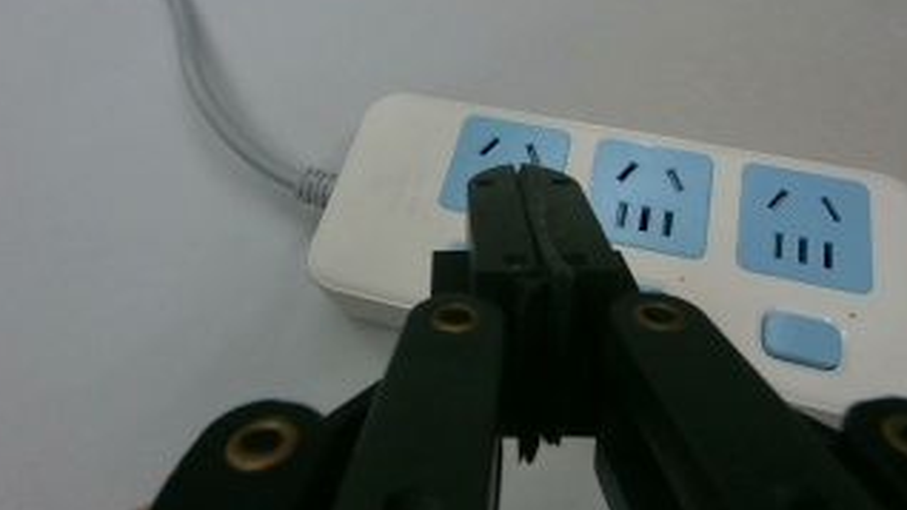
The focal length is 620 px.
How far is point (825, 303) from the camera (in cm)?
16.0
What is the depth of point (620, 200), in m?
0.181
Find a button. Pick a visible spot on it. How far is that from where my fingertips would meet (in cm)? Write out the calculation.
Where the fingertips would meet: pixel (520, 215), depth ≈ 11.4 cm
Button: pixel (802, 340), depth ≈ 15.4 cm
Forward = object depth - fingertip depth = 15.4 - 11.4 = 4.0 cm
Right of the fingertips ≈ 7.4 cm
Down from the fingertips ≈ 3.4 cm
Straight-line distance = sqrt(forward^2 + right^2 + down^2) = sqrt(4.0^2 + 7.4^2 + 3.4^2) = 9.1 cm
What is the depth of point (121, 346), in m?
0.204
